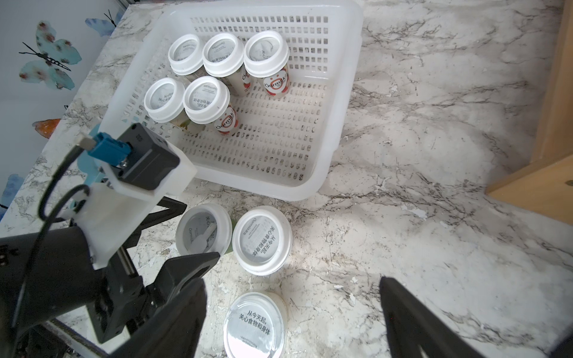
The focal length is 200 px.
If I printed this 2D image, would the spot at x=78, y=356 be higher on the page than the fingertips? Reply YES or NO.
NO
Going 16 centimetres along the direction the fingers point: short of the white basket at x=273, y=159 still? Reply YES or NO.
YES
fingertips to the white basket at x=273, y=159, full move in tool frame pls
Left: 1.1 inches, down: 1.5 inches, forward: 9.9 inches
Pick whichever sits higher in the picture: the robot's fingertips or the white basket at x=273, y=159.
The white basket at x=273, y=159
